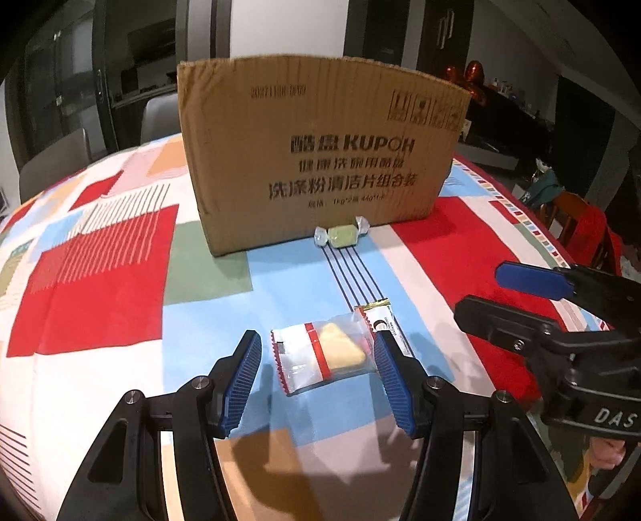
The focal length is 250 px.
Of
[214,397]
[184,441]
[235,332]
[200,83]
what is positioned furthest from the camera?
[235,332]

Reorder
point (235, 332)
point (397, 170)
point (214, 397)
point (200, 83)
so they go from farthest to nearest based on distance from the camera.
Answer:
1. point (397, 170)
2. point (235, 332)
3. point (200, 83)
4. point (214, 397)

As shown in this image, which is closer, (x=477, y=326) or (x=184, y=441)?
(x=184, y=441)

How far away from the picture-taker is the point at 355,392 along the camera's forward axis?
0.13 metres

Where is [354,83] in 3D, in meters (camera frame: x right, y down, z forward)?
(0.023, -0.119, 0.121)

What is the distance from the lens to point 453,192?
319 mm

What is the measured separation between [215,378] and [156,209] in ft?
0.82

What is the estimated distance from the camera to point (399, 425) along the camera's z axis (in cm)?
7.4

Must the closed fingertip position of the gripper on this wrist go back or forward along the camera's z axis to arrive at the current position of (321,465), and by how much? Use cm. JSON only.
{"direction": "back", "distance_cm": 2.8}

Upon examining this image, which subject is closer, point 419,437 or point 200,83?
point 419,437

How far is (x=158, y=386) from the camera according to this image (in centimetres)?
12.0

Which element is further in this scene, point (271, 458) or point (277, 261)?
point (277, 261)

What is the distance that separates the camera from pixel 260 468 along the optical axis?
9.8cm

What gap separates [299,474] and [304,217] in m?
0.18

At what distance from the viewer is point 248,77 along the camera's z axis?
100 mm

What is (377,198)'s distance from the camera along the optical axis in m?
0.21

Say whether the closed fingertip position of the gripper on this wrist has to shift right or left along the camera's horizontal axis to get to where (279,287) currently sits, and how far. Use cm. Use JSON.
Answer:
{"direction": "left", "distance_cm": 2.8}

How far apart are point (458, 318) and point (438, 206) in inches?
8.86

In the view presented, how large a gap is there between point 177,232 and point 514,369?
0.33 metres

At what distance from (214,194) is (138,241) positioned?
0.13 meters

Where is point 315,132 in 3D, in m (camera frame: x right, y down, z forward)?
(-0.001, -0.091, 0.142)

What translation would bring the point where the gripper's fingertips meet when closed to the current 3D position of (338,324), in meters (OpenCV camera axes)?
(0.014, -0.001, 0.028)

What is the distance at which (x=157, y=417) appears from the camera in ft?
0.20

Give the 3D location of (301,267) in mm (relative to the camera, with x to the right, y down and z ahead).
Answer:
(-13, -4, 196)

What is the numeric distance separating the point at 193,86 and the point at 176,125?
0.56m

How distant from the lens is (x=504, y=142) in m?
2.25

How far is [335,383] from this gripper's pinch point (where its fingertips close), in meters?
0.03
